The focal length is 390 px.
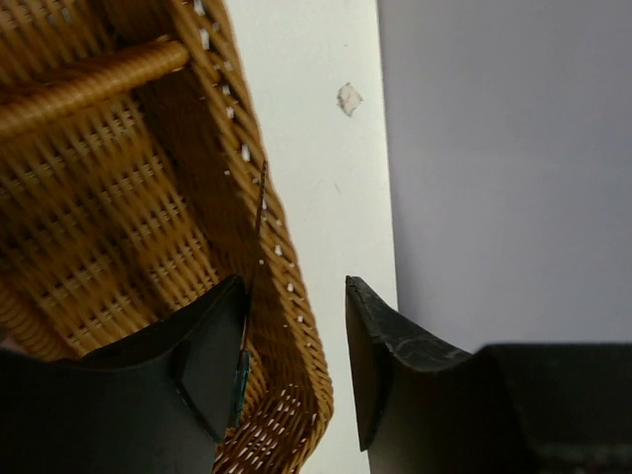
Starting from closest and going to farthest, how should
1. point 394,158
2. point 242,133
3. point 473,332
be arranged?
point 242,133
point 394,158
point 473,332

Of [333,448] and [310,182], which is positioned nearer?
[310,182]

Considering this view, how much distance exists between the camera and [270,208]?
0.586 ft

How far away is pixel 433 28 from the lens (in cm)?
29.0

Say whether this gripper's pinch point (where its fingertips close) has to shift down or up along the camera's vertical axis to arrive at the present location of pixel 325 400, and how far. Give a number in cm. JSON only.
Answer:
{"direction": "down", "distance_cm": 9.7}

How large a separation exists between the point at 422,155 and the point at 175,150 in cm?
25.1

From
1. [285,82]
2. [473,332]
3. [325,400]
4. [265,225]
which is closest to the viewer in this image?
[265,225]

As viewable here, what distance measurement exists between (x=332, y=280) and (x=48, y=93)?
0.284 meters

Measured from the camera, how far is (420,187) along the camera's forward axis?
15.24 inches

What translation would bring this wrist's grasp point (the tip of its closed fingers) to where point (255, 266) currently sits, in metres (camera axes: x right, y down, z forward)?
(-0.023, -0.003, 0.056)

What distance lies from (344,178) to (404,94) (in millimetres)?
92

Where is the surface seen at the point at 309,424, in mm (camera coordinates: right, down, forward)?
(1, 133, 279)

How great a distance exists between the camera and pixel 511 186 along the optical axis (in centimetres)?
32.7

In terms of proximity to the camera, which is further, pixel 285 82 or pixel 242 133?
pixel 285 82

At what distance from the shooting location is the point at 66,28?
144 millimetres

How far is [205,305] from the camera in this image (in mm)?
108

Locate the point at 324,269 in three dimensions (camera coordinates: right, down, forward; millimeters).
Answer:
(14, 25, 343)

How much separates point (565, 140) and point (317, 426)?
0.275 metres

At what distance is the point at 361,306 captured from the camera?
0.110m

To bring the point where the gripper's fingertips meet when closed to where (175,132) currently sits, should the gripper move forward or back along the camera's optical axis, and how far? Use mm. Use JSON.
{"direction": "forward", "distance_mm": 22}

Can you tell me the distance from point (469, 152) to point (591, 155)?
3.43 inches

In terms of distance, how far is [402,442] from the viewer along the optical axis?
0.068 m

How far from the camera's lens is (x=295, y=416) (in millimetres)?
285

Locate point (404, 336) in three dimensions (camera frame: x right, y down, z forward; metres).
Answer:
(0.022, 0.021, 0.087)

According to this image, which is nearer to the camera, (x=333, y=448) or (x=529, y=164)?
(x=529, y=164)

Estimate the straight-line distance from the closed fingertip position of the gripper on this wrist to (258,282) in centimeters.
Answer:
7.2
